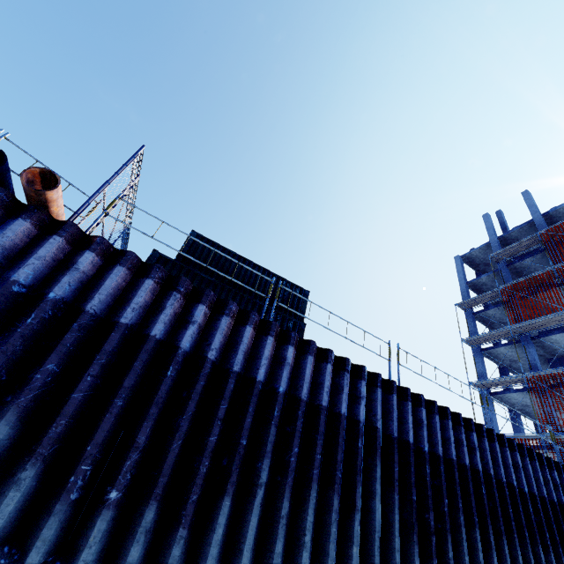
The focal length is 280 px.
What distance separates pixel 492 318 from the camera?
26016 mm

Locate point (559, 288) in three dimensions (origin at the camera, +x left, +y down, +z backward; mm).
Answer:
(-20854, 497, -21219)

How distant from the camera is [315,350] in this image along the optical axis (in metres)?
6.20

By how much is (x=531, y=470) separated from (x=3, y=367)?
42.2 ft

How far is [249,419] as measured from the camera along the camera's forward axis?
4.79 m

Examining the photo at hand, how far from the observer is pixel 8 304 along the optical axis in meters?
3.88

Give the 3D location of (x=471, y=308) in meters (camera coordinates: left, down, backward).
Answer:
(-19.56, 2.77, -29.05)

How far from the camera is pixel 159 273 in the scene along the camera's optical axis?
5102 mm

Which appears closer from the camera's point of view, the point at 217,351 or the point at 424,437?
the point at 217,351

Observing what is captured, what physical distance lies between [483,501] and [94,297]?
952 cm

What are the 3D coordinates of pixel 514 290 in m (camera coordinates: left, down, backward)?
(-20.66, 0.74, -25.09)

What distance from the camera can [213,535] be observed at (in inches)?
153

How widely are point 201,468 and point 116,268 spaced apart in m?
3.42

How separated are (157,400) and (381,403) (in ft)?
15.7

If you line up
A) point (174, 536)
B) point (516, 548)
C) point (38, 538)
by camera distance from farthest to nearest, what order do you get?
1. point (516, 548)
2. point (174, 536)
3. point (38, 538)

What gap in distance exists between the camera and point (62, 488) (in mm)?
3373

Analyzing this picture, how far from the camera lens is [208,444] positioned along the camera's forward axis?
4316 millimetres

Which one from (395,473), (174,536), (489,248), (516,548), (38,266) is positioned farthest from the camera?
(489,248)

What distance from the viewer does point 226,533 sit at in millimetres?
4055

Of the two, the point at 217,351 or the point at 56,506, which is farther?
the point at 217,351

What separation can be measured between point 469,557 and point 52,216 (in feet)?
34.6

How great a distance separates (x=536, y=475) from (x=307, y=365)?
8.44 meters

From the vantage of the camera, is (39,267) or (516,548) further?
(516,548)
